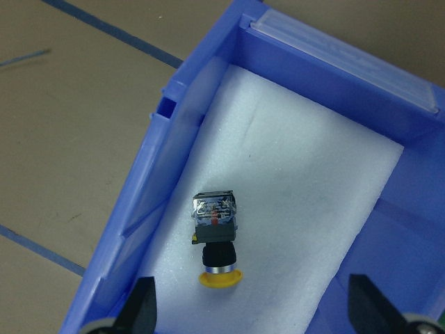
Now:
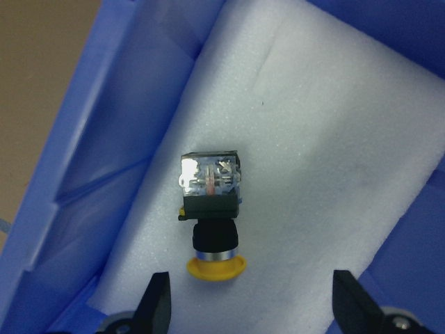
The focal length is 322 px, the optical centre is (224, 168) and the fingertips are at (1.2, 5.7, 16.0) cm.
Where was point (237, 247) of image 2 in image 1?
[236, 262]
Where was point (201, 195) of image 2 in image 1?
[208, 224]
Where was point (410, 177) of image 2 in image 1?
[361, 205]
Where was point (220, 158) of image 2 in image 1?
[221, 198]
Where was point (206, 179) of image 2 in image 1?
[211, 213]
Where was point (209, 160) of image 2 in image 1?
[213, 199]
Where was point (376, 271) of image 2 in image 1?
[342, 278]
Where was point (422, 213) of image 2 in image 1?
[370, 231]
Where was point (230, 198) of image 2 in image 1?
[229, 226]
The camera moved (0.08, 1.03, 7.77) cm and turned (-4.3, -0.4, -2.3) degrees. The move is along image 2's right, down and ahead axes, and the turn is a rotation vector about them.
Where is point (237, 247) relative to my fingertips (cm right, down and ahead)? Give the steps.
Match in image 1: (236, 262)
Lens distortion: small
Without the rotation = (236, 262) rotated by (4.3, 0.4, 2.3) degrees = (235, 237)
Parallax in y = 237 − 247 = -10 px
Pixels from centre = 237 − 168 = 69 px
Depth = (focal length × move down − pixels from centre × move ahead) / parallax = (322 × 1.03 − 69 × 7.77) / (-10) = (331.66 − 536.13) / (-10) = -204.47 / (-10) = 20.4 cm
Right of the camera = (x − centre x) × depth / focal length = (237 − 224) × 20.4 / 322 = 0.8 cm
Down from the camera = (y − centre y) × depth / focal length = (247 − 168) × 20.4 / 322 = 5.0 cm
From the fingertips = (right, down, depth) − fingertips = (0.8, 5.0, 20.4) − (1.2, 5.7, 16.0) = (-0.4, -0.7, 4.4) cm
Between the fingers? no
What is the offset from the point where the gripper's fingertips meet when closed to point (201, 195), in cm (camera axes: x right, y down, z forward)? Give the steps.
Match in image 1: (208, 224)
Lens distortion: small
Without the rotation = (208, 224) rotated by (4.3, 0.4, 2.3) degrees = (209, 199)
Parallax in x = 209 − 201 = 8 px, too small to triangulate
Estimated depth ≈ 19.4 cm
Right of the camera = (x − centre x) × depth / focal length = (201 − 224) × 19.4 / 322 = -1.4 cm
Down from the camera = (y − centre y) × depth / focal length = (195 − 168) × 19.4 / 322 = 1.6 cm
From the fingertips = (right, down, depth) − fingertips = (-1.4, 1.6, 19.4) − (1.2, 5.7, 16.0) = (-2.6, -4.1, 3.4) cm
Between the fingers? no
